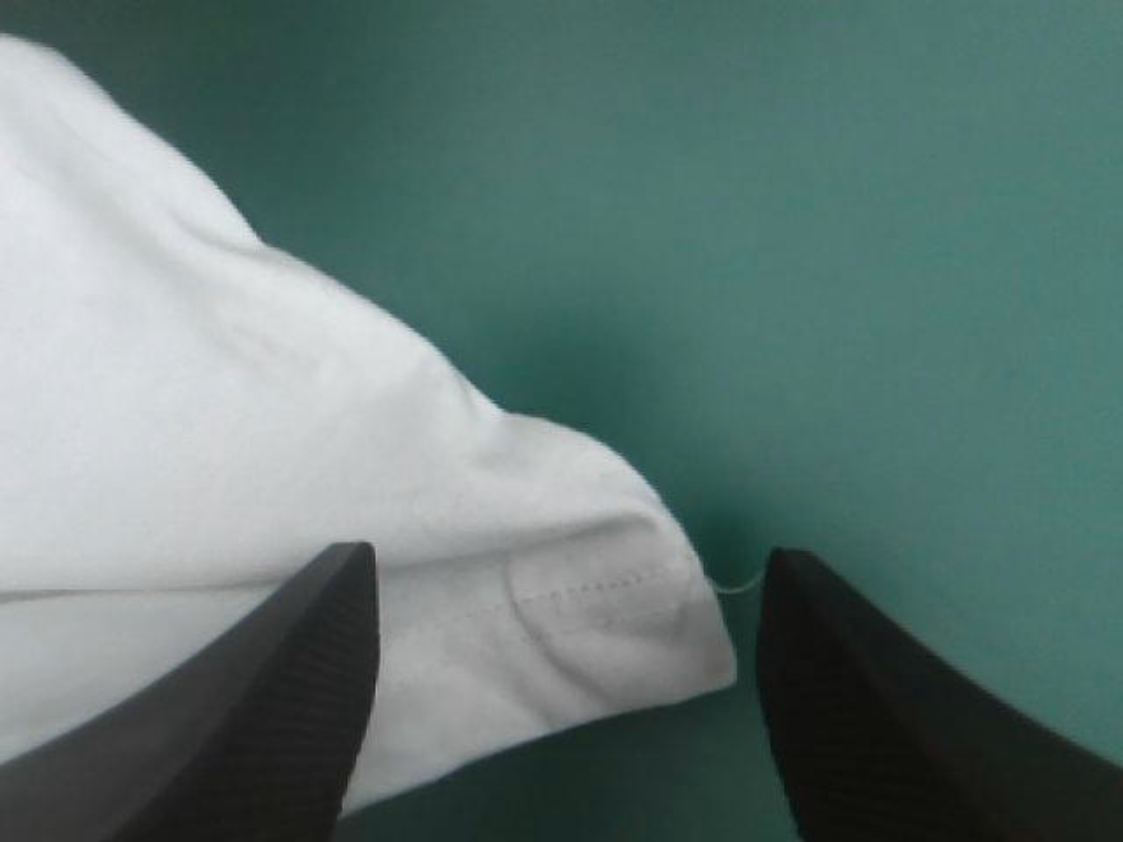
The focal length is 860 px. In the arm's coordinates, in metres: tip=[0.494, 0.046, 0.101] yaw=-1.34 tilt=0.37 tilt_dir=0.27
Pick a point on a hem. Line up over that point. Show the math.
Hem: at (606, 595)
Spot straight below the gripper: (569, 583)
Offset right in the picture ≈ 0.006 m
Offset up in the picture ≈ -0.001 m
Picture right, in the arm's axes = (cos(yaw), sin(yaw)) = (cos(-1.34), sin(-1.34)) = (0.229, -0.973)
Picture up, in the arm's axes = (-sin(yaw), cos(yaw)) = (0.973, 0.229)
Move = offset right × picture right + offset up × picture up = 0.006 × (0.229, -0.973) + (-0.001) × (0.973, 0.229) = (0.000, -0.006) m
New position = tip + move = (0.494, 0.046) + (0.000, -0.006) = (0.494, 0.040) m
Length of the move = √(0.000² + (-0.006)²) = 0.006 m
Lined up before the move (within 0.02 m)? 0.006 < 0.02, so yes
